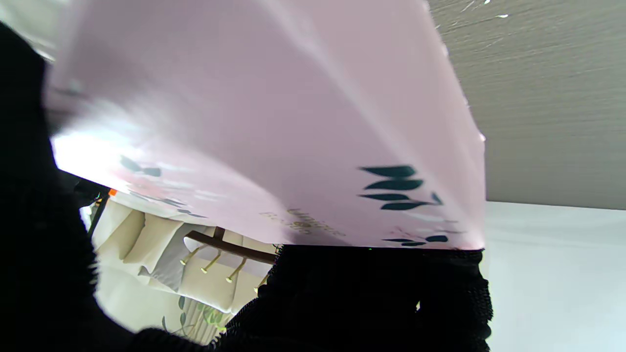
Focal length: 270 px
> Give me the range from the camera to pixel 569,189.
30.5 centimeters.
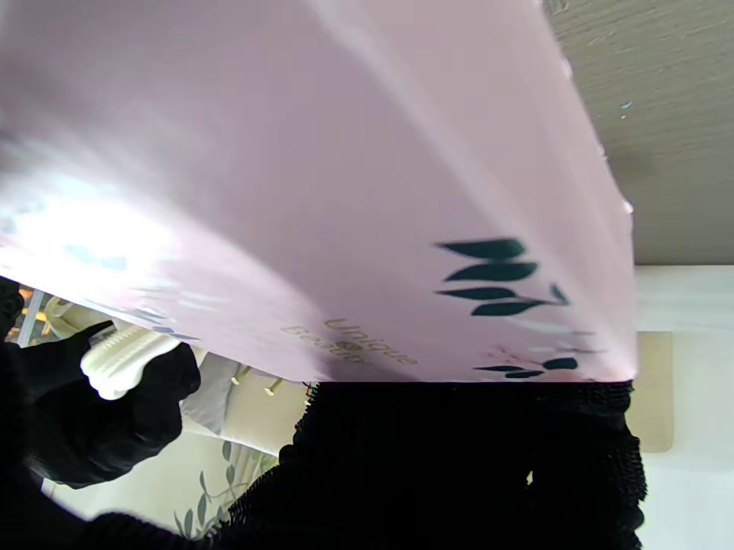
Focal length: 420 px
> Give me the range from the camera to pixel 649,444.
37.1 centimeters.
